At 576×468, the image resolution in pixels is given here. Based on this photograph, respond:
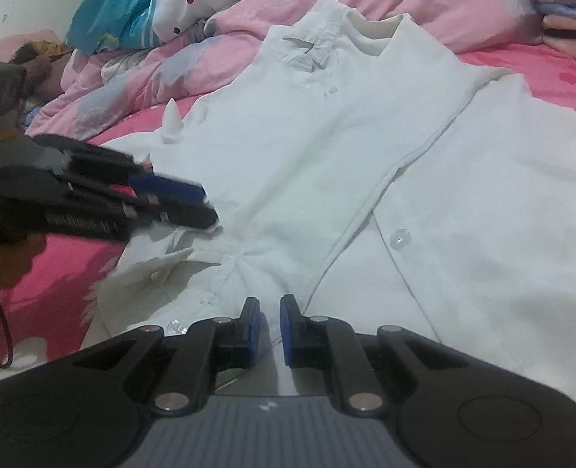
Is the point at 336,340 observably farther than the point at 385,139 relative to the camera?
No

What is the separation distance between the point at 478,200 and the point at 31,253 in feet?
0.931

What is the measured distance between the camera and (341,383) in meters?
0.063

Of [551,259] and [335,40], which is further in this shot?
[335,40]

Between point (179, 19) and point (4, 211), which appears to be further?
point (179, 19)

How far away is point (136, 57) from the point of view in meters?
0.718

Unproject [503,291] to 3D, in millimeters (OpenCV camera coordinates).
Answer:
(89, 23, 113)

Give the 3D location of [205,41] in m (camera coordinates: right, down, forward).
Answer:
(-0.171, -0.416, 0.607)

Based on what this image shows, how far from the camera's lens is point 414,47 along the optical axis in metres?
0.364

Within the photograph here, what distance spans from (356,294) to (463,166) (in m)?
0.111

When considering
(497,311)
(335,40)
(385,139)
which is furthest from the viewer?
(335,40)

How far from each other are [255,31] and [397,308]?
1.925ft

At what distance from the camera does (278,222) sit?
7.64 inches

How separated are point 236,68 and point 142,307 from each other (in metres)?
0.478

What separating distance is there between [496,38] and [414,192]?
40.0 centimetres

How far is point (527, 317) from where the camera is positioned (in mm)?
100

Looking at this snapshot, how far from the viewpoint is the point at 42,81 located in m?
0.830

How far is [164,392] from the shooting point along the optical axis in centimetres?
6.0

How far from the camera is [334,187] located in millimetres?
203

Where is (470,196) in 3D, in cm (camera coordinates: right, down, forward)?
(10.0, -2.0, 16.1)

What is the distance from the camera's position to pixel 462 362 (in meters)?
0.069

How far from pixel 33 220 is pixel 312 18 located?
50.0 centimetres

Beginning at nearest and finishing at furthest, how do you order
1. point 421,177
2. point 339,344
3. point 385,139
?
point 339,344 < point 421,177 < point 385,139
